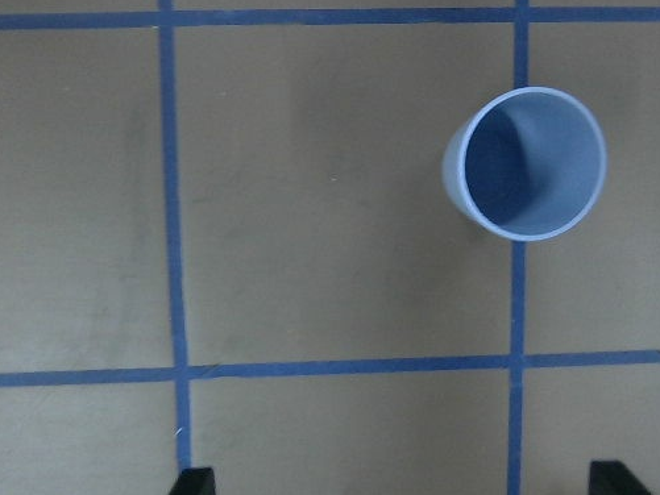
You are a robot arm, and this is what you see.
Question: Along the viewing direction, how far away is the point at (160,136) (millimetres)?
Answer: Close to 413 mm.

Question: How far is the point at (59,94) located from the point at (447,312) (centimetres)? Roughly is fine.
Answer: Close to 30 cm.

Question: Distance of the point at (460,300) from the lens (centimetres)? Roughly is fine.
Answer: It's about 43 cm away.

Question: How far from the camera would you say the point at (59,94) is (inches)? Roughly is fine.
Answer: Estimated at 16 in.

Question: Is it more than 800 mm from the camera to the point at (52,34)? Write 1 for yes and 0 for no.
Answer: 0

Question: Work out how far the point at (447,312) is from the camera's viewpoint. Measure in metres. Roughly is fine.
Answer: Depth: 0.43 m.

